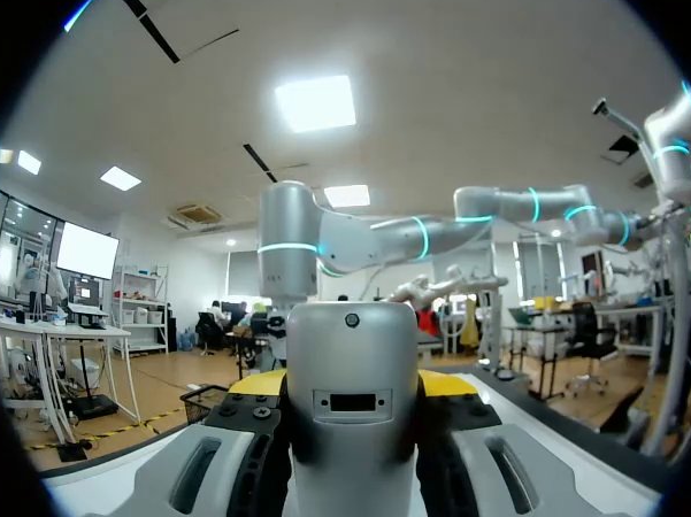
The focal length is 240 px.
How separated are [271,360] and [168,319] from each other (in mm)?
5099

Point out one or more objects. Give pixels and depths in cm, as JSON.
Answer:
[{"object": "probe", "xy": [352, 444], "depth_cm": 6.5}]

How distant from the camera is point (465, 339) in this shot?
361.7 cm

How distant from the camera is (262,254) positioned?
0.36 metres

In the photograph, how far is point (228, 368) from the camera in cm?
329.3

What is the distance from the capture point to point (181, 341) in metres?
4.12

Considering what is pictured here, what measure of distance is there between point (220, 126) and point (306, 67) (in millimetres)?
1053

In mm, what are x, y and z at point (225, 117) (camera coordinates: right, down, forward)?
(-1123, -1316, 1794)

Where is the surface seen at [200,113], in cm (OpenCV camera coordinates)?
(-134.0, -134.1, 164.5)

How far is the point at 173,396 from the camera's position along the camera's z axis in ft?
5.74

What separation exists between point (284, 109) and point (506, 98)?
6.378 ft

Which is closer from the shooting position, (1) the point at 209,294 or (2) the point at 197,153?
(2) the point at 197,153

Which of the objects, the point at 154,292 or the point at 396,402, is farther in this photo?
the point at 154,292

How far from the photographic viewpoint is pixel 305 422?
0.231 ft

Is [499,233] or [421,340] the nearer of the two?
[421,340]

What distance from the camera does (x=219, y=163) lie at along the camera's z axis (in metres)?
2.49

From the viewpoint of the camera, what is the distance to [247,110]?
176.5cm

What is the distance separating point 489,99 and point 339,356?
94.53 inches
